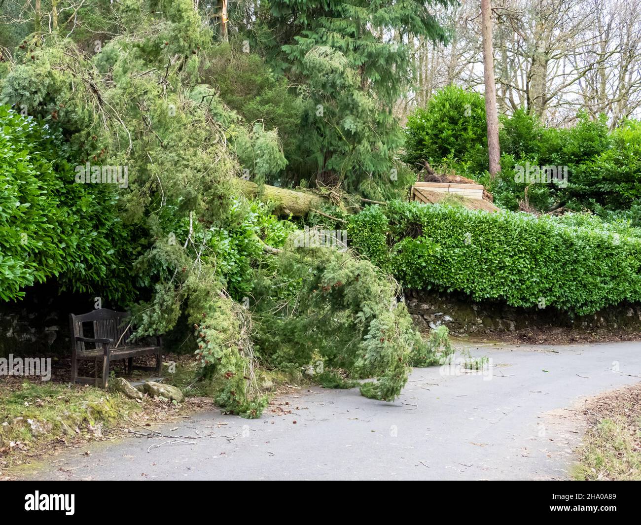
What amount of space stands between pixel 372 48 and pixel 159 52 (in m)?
8.29

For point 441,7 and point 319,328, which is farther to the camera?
point 441,7

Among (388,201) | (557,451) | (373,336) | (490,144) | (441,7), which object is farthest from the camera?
(490,144)

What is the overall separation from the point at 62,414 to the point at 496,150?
1911 centimetres

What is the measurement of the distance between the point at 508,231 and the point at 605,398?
622cm

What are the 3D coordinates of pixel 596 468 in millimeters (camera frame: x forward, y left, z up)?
(5617, -2594, -1934)

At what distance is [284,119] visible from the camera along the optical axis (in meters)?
14.3

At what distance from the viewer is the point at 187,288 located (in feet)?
25.1

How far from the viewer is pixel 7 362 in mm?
8234

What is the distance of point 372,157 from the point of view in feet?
50.5

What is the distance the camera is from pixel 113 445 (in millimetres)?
5898

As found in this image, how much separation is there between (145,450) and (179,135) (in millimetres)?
3748

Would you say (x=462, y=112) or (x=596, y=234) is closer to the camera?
(x=596, y=234)

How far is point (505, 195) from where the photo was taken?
2039cm

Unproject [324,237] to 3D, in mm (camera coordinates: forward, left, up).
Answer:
(9195, -57, 387)

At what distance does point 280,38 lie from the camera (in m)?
17.1

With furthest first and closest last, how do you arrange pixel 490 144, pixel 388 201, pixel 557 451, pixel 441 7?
pixel 490 144 → pixel 441 7 → pixel 388 201 → pixel 557 451

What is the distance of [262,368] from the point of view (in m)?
9.14

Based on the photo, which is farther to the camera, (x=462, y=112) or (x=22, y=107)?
(x=462, y=112)

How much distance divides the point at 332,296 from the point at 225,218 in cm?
184

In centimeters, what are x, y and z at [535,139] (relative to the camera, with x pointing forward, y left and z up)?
(2330, -839, 479)

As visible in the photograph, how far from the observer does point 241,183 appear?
7918 mm

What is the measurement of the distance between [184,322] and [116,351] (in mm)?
1892
